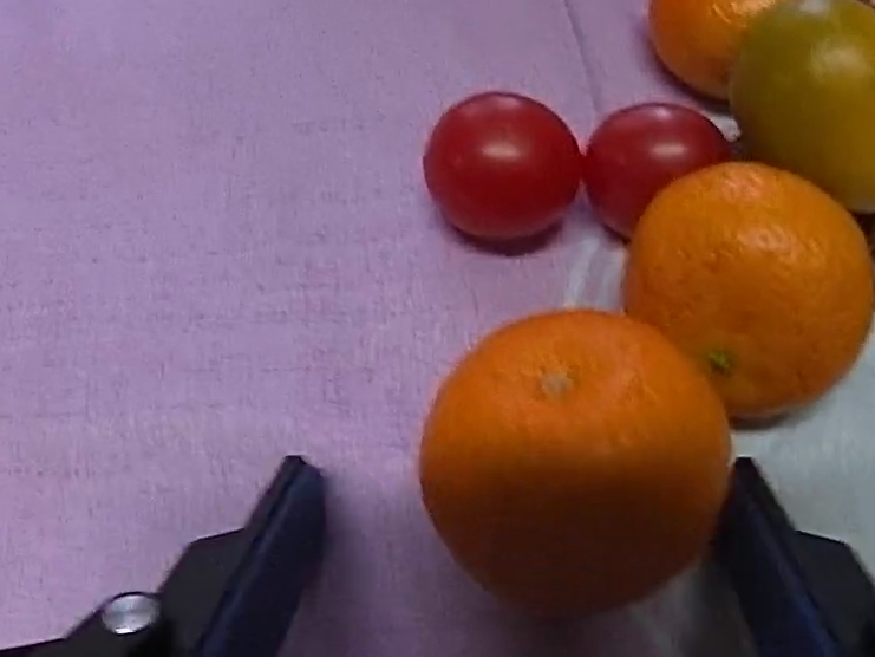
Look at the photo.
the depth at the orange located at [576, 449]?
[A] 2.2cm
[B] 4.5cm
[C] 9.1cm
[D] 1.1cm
C
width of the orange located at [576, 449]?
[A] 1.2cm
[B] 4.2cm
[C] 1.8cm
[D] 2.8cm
B
